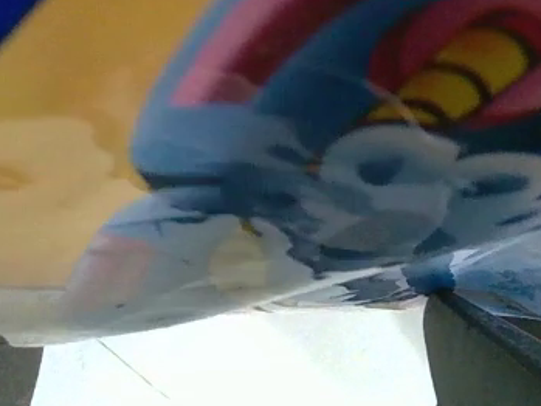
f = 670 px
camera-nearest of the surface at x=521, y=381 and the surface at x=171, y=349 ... surface at x=521, y=381
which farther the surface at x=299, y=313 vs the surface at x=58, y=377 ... surface at x=299, y=313
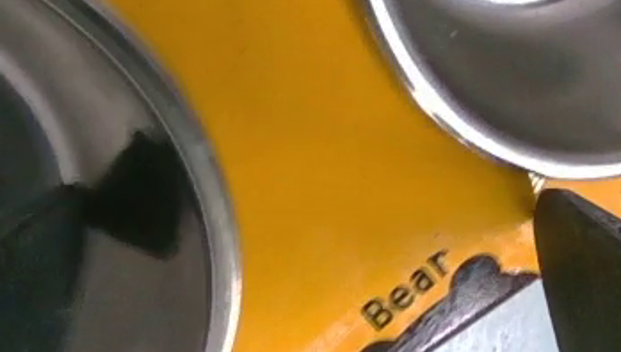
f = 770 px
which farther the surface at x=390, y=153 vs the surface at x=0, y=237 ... surface at x=390, y=153
